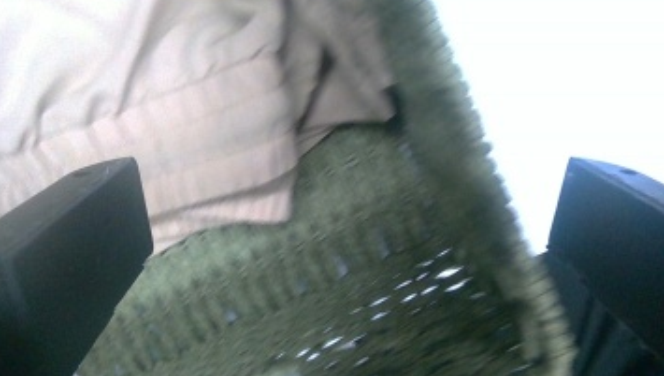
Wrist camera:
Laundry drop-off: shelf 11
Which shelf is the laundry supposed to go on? The laundry should go on shelf 11.
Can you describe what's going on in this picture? A close-up, slightly blurry view looks down into a green woven basket with a pale pinkish-beige piece of fabric in it. Two dark gripper fingers reach in from the left and right edges. The area beyond the basket on the right is bright white.
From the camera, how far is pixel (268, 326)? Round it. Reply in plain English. That's 9 in.
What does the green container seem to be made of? Woven, wicker-like strands
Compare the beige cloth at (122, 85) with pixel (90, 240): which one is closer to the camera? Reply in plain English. It looks like pixel (90, 240) is nearer.
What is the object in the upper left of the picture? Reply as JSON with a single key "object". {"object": "pinkish-beige cloth or garment"}
